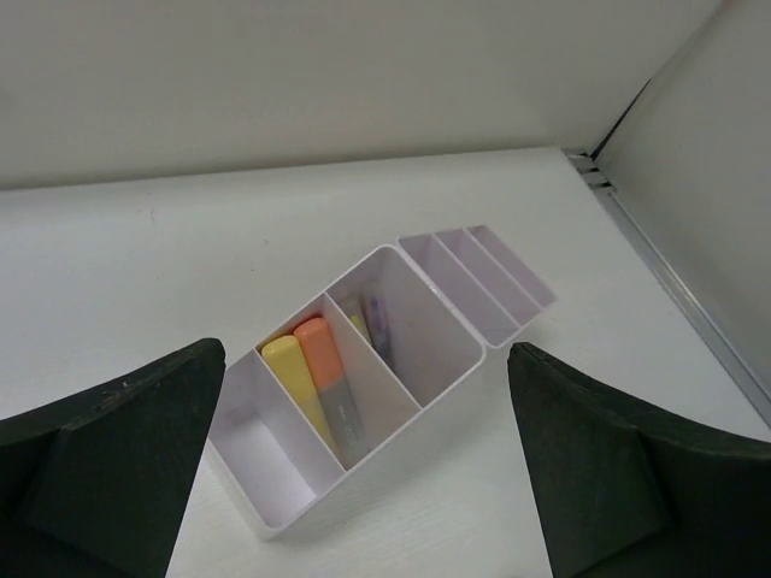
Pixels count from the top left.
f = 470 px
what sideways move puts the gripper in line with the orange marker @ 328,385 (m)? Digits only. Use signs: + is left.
0.028

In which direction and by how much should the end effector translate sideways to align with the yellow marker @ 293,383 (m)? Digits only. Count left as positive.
0.048

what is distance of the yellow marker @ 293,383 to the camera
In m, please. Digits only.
0.286

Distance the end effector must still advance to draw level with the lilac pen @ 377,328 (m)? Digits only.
0.113

